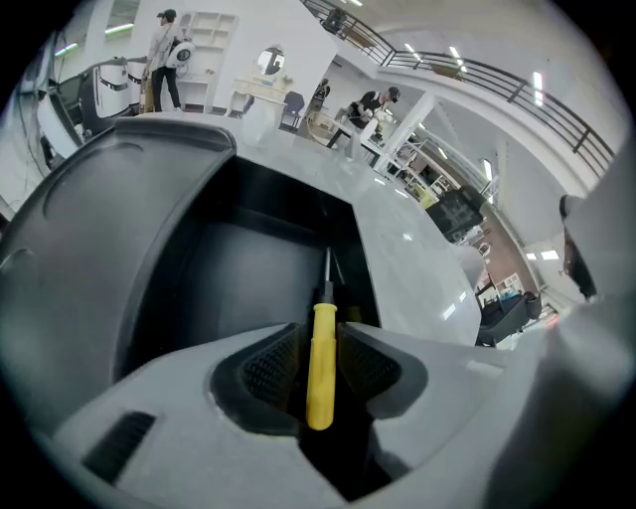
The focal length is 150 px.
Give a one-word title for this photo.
Gripping
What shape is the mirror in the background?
Round or oval
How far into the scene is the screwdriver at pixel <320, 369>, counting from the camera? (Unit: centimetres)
7.7
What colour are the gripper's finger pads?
Black
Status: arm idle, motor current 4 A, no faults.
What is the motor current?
4 A
